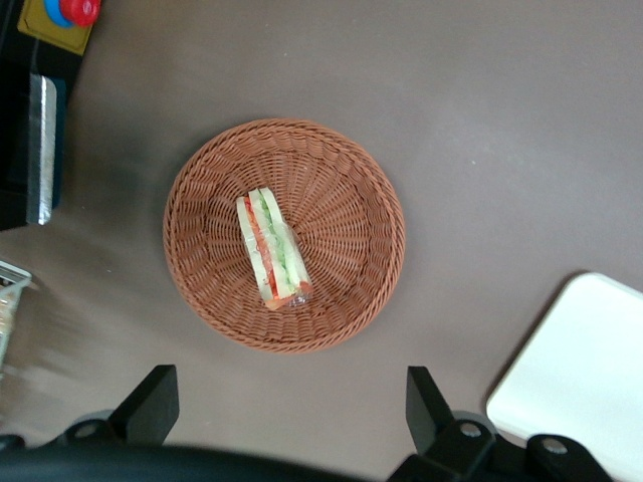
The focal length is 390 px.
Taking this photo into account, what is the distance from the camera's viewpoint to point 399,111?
18.82 inches

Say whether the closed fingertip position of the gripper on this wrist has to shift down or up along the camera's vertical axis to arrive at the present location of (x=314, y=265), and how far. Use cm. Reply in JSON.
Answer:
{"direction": "up", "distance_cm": 2.7}

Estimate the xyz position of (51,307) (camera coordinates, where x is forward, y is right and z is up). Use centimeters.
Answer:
(56.6, -39.8, -9.0)

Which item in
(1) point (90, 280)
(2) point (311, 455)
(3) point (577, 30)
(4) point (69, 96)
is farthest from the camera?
(2) point (311, 455)

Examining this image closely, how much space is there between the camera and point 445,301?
542 millimetres

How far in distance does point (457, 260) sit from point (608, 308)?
22.2 centimetres

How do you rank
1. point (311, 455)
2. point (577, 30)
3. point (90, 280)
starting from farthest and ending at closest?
1. point (311, 455)
2. point (90, 280)
3. point (577, 30)

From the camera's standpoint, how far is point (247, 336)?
20.08 inches

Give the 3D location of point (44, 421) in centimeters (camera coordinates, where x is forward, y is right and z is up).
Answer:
(62.1, -44.7, -28.0)

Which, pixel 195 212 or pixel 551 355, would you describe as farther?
pixel 551 355

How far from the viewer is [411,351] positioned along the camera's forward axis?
56.5 cm

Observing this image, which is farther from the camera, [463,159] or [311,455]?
[311,455]

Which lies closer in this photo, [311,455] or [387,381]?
[387,381]

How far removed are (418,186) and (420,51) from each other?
0.159 meters

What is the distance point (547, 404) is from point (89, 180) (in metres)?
0.722

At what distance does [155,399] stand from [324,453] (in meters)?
0.569

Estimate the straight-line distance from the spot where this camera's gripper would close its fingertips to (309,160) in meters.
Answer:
0.359

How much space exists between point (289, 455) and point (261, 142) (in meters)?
0.486

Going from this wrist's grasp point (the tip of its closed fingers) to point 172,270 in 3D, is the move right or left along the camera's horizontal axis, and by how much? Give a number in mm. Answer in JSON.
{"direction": "left", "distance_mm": 178}

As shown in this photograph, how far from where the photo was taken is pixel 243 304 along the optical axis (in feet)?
1.757

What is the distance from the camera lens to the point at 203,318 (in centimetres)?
50.4

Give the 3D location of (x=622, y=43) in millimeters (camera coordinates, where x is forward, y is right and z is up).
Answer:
(451, 345, 235)

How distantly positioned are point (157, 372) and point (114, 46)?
0.479 m

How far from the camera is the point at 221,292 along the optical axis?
527 mm

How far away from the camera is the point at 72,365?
0.591m

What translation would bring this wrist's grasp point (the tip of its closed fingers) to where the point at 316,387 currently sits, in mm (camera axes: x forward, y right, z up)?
(423, 1, -160)

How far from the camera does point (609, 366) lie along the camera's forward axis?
0.557m
